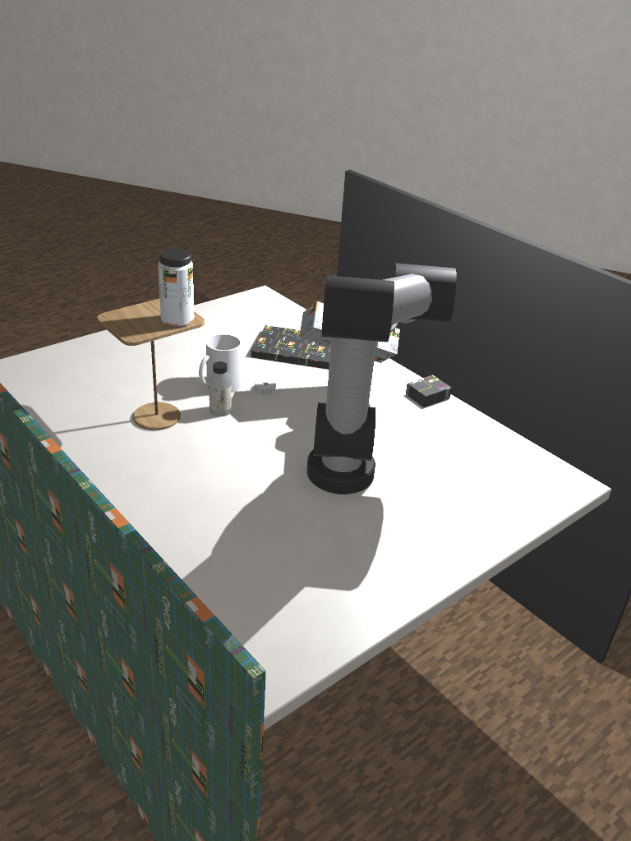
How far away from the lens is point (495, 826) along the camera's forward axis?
175.8 cm

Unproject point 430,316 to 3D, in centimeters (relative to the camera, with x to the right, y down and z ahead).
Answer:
(21.3, -19.2, 145.7)

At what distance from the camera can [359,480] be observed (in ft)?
4.941

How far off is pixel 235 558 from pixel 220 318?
0.911 metres

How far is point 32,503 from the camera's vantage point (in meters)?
1.580

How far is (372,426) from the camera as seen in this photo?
4.798 feet

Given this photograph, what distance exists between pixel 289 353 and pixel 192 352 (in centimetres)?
23.9

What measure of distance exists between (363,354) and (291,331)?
0.713 m

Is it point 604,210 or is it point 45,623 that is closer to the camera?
point 45,623

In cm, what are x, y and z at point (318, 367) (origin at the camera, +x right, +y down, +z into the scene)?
(0.7, -12.8, 191.4)

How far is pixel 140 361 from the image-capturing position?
1.887 m

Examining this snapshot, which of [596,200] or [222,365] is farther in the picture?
[596,200]

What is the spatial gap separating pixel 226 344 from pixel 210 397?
0.167 m

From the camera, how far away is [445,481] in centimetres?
157.1

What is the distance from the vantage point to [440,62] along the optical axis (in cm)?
426.3

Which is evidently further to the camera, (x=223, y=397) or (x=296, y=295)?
(x=296, y=295)

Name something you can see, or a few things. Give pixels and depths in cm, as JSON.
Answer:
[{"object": "box", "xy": [428, 391], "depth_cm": 179.4}, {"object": "mug", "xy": [225, 354], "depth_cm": 173.5}]

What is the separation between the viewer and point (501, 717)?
6.546ft
